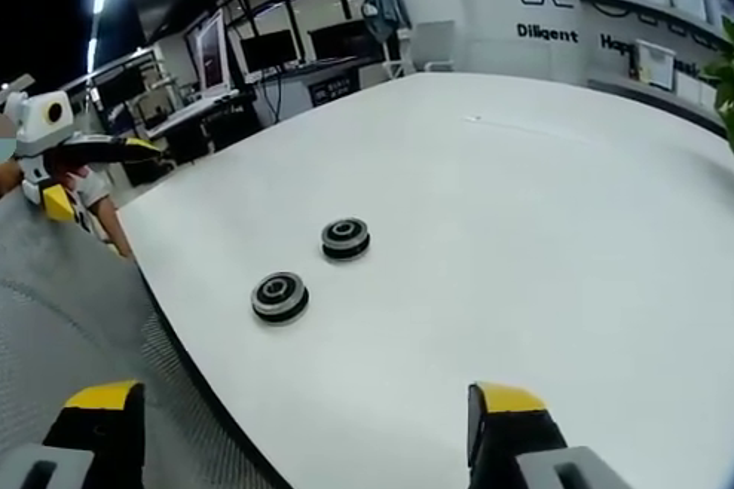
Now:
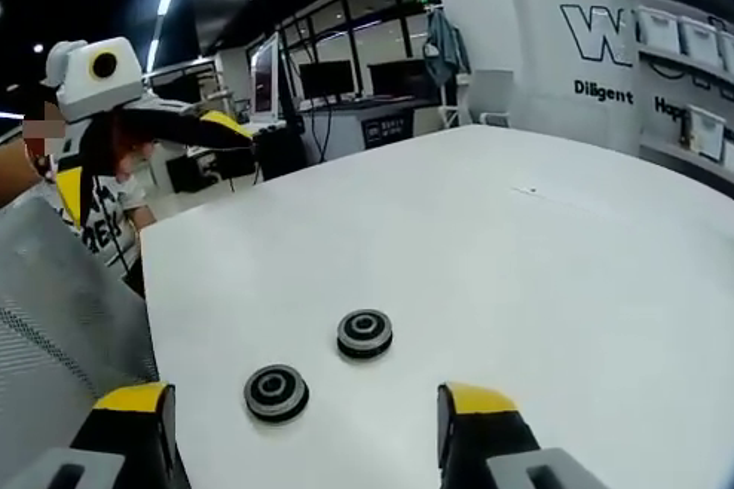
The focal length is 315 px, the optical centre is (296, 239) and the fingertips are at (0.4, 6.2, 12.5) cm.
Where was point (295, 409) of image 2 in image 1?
[298, 306]
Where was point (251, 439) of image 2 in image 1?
[262, 341]
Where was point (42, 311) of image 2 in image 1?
[46, 283]
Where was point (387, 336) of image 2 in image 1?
[364, 236]
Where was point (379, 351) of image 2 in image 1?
[359, 250]
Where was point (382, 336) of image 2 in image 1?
[360, 236]
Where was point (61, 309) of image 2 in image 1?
[62, 281]
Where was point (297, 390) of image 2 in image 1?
[298, 289]
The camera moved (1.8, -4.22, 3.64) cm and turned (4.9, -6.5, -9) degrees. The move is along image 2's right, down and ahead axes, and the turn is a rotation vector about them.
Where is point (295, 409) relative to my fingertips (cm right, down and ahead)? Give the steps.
In image 1: (298, 306)
Lens distortion: too large to triangulate
Depth ≈ 18.5 cm
Right of the camera ≈ 0.0 cm
Down from the camera ≈ 11.1 cm
From the fingertips = (right, down, depth) − fingertips = (0.0, 11.1, 18.5) − (0.4, 6.2, 12.5) = (-0.4, 4.9, 6.0) cm
Would closing now pinch that exact spot? no
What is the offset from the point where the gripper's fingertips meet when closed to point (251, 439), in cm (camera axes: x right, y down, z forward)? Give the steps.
In image 1: (262, 341)
Lens distortion: too large to triangulate
Depth ≈ 17.7 cm
Right of the camera ≈ -2.9 cm
Down from the camera ≈ 13.2 cm
From the fingertips = (right, down, depth) − fingertips = (-2.9, 13.2, 17.7) − (0.4, 6.2, 12.5) = (-3.3, 7.0, 5.2) cm
Would closing now pinch that exact spot? no
